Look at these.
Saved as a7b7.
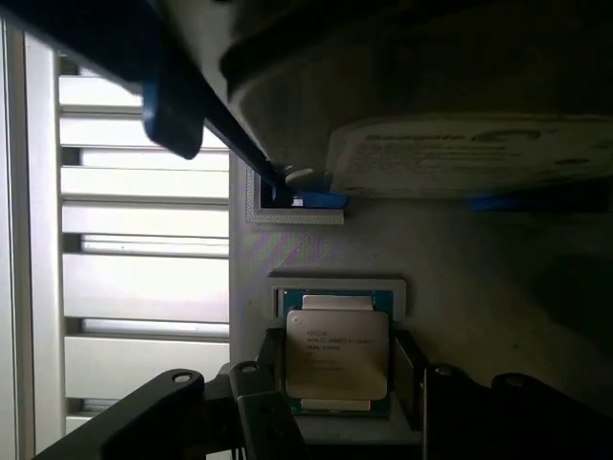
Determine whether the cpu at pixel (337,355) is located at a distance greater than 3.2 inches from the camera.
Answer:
yes
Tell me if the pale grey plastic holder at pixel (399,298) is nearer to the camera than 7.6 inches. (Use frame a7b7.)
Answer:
yes
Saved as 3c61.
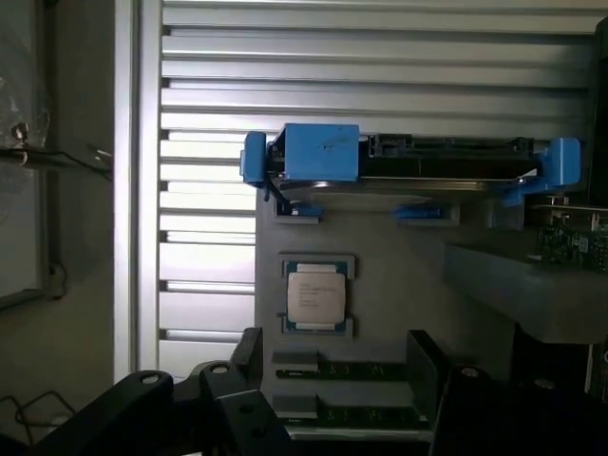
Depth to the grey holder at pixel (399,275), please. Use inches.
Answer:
about 11.3 inches
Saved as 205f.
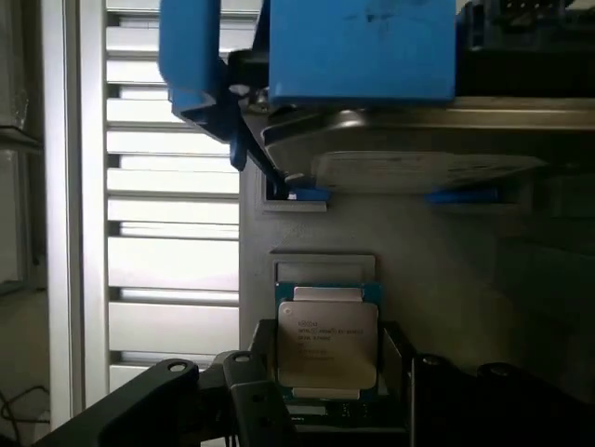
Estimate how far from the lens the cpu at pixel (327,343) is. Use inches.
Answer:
about 5.6 inches
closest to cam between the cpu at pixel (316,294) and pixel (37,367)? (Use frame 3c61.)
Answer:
the cpu at pixel (316,294)
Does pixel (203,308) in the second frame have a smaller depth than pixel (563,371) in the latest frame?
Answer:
no
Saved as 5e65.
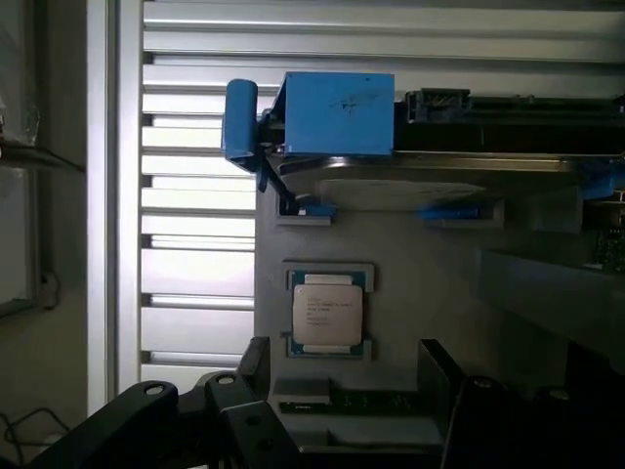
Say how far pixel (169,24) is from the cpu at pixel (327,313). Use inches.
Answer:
about 8.3 inches
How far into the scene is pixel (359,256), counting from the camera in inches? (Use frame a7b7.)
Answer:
about 6.5 inches
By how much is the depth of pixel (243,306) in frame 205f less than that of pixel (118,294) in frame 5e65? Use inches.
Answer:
1.8 inches
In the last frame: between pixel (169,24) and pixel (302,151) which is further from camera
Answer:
pixel (169,24)
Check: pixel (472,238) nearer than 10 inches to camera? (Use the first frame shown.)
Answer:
yes
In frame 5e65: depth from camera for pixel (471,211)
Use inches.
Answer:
about 8.6 inches
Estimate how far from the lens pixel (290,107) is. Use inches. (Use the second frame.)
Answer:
about 11.3 inches
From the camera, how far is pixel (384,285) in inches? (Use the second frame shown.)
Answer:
about 11.3 inches
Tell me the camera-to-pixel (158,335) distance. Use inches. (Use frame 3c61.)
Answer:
about 11.8 inches
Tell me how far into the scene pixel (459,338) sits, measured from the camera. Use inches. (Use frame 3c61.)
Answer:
about 11.3 inches
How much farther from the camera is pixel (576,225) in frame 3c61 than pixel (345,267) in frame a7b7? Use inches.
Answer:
2.2 inches
